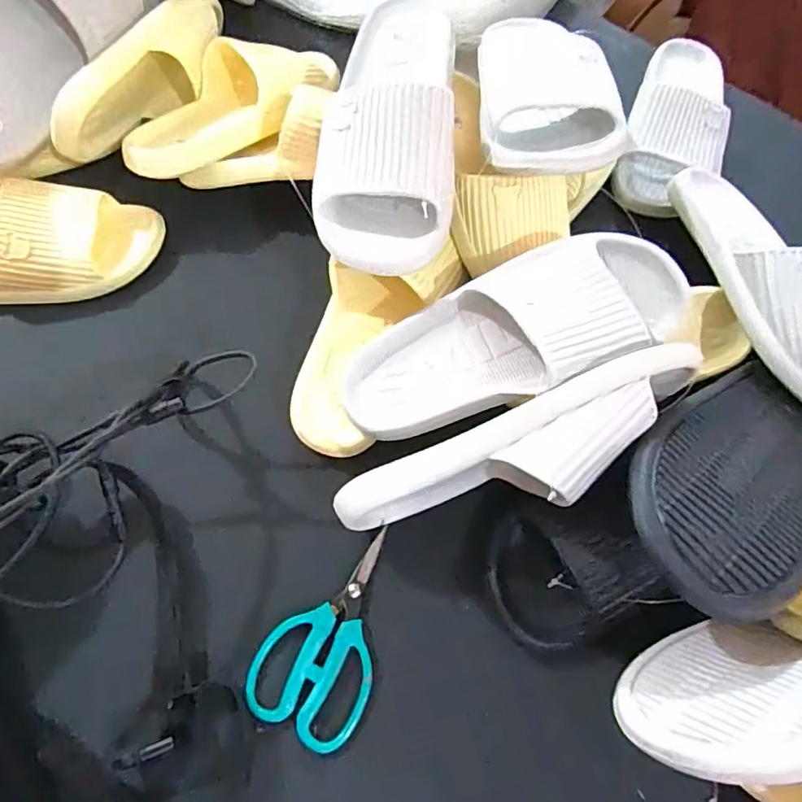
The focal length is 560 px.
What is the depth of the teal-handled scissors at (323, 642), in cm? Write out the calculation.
Edge pixels: (385, 527), (290, 718)
True span across the view ≈ 15.8 cm
Apparent span = sqrt((385 - 290)^2 + (718 - 527)^2) = 213 px
Distance = focal length * true span / apparent span = 560 * 15.8 / 213 = 41.5 cm
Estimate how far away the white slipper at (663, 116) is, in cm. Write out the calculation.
Edge pixels: (701, 43), (652, 217)
True span across the view ≈ 19.6 cm
Apparent span = sqrt((701 - 652)^2 + (217 - 43)^2) = 181 px
Distance = focal length * true span / apparent span = 560 * 19.6 / 181 = 60.6 cm
